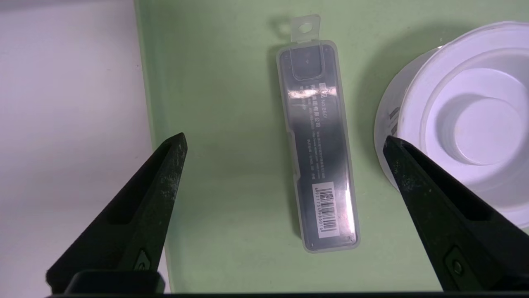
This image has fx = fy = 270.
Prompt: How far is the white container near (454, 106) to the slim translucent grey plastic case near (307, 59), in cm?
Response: It comes to 8.6 cm.

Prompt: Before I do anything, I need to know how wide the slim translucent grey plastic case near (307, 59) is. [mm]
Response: Maybe 33 mm.

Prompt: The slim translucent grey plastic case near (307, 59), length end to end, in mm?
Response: around 145 mm

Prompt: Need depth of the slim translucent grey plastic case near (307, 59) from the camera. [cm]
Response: Its depth is about 15.4 cm.

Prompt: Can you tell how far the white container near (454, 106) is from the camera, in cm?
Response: 14.7 cm from the camera.

